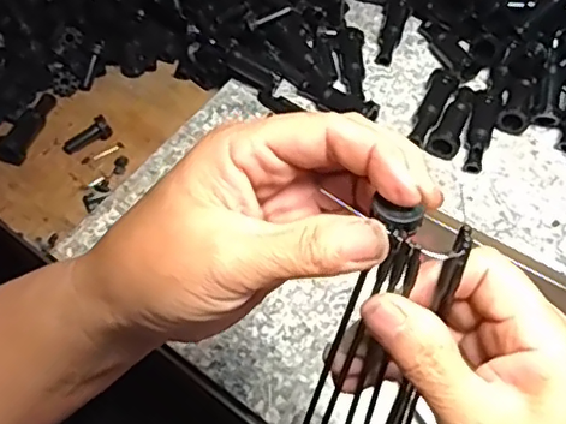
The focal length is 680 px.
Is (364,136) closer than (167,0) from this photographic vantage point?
Yes

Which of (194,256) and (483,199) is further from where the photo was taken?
(483,199)

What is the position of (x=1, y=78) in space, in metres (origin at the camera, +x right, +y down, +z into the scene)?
(-0.233, -0.111, 0.555)

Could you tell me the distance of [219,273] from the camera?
8.83 inches

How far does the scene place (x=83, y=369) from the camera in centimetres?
27.7

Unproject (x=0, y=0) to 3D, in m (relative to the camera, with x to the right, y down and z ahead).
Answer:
(-0.235, -0.176, 0.555)

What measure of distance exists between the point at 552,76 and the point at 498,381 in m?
0.357

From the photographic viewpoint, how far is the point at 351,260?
9.16 inches

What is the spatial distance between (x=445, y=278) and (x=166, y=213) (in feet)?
0.323

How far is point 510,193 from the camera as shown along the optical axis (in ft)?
1.631

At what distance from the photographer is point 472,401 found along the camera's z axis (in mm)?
235

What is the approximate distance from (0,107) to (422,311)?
0.440 metres

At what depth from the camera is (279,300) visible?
0.450 metres

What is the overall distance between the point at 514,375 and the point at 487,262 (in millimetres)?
41

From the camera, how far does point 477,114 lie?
0.518 meters

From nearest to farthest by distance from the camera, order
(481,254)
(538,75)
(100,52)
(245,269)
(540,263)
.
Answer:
(245,269), (481,254), (540,263), (538,75), (100,52)

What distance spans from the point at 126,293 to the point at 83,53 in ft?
1.301

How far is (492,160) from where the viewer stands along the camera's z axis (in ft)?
1.674

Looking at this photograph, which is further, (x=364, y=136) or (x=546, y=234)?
(x=546, y=234)

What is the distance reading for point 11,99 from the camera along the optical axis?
0.558 metres

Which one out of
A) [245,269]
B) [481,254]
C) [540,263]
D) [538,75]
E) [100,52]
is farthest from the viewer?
[100,52]

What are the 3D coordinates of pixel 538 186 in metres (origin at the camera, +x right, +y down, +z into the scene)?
(0.190, -0.019, 0.500)

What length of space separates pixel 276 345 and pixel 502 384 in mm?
212
